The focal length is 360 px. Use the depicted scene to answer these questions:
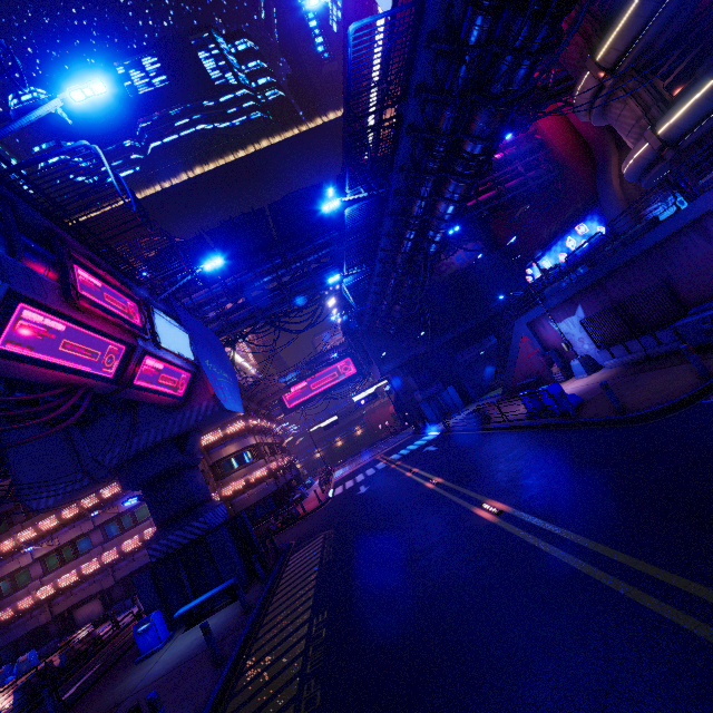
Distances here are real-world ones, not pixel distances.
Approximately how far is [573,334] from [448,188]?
437 inches

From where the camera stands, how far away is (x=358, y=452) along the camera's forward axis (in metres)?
63.3

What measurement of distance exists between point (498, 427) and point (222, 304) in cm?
2049

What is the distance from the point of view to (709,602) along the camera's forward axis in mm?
4195

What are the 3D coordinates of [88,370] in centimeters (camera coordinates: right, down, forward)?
(-752, 39, 1001)

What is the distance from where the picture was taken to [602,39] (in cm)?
1722

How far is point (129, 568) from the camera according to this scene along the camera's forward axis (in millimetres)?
28719

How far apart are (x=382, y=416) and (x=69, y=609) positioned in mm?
58792

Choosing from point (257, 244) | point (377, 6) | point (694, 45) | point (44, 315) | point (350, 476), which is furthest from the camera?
point (377, 6)

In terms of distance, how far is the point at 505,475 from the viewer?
39.4 feet

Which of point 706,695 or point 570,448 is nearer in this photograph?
point 706,695

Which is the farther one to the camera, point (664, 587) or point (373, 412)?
point (373, 412)

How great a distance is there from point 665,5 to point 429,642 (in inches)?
928

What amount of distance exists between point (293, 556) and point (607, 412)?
14562 mm

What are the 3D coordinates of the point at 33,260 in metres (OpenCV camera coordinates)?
(-8.02, -2.40, 8.87)

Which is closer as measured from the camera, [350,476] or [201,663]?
[201,663]

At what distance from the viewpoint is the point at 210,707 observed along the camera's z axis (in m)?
7.53

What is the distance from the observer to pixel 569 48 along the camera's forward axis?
19078 millimetres

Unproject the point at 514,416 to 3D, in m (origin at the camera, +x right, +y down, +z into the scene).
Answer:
(8.66, 3.28, 19.59)

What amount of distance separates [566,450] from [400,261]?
14.9 m

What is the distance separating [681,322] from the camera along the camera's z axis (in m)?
12.8

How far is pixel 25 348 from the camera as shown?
26.1 ft

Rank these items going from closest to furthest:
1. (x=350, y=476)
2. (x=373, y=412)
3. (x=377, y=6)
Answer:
(x=350, y=476)
(x=377, y=6)
(x=373, y=412)
